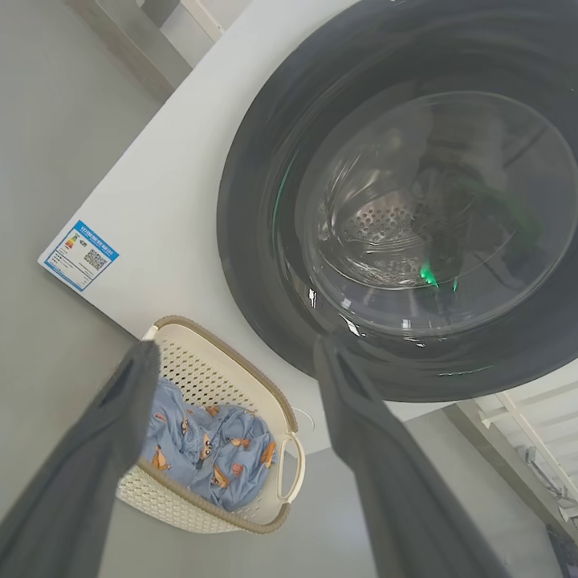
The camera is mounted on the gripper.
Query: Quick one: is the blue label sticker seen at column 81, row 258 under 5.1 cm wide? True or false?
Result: false
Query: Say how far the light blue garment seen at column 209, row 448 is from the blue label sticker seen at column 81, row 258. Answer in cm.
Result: ~31.7 cm
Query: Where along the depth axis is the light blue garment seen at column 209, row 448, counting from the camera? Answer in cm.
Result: ~55.5 cm
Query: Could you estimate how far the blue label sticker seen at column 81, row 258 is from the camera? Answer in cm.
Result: ~54.4 cm
